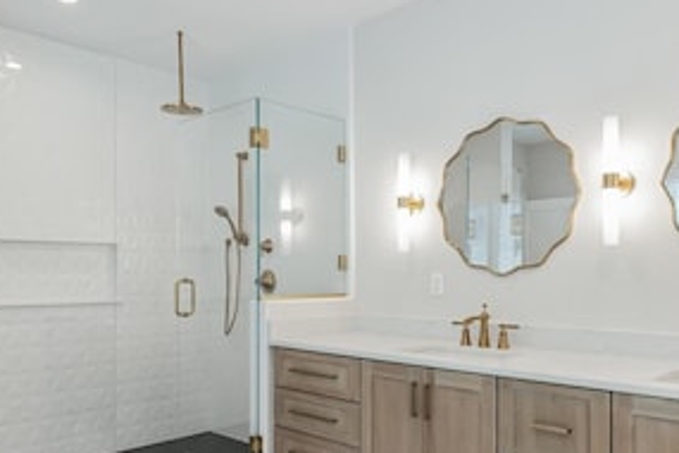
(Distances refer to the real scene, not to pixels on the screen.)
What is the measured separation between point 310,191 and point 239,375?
1.08 meters

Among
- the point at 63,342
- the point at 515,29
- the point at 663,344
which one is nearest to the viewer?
the point at 663,344

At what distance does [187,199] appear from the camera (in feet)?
11.9

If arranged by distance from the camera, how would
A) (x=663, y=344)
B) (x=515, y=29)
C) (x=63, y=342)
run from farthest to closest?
(x=63, y=342), (x=515, y=29), (x=663, y=344)

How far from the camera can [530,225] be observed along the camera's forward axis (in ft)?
9.32

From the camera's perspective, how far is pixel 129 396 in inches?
149

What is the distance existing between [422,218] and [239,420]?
143 centimetres

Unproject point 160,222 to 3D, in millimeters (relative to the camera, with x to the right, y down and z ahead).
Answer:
(-1076, -10, 3909)

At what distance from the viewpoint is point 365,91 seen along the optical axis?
11.8 feet

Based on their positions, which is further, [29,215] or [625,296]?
[29,215]

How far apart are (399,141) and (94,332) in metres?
2.00

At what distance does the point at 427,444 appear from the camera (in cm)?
246

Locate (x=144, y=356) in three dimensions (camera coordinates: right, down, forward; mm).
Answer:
(-1165, 790, 3815)

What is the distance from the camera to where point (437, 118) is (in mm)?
3255

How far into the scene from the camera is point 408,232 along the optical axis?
3336 mm

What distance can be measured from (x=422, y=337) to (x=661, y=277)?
3.98ft

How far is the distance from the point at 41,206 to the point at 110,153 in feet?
1.54

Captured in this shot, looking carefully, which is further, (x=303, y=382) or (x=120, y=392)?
(x=120, y=392)

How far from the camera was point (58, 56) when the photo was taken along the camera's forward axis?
3.81m

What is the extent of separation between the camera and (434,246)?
3.22m

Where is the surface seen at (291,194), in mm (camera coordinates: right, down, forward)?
(-254, -166, 3518)

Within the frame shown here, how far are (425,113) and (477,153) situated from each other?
40 cm

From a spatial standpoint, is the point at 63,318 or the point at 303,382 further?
the point at 63,318
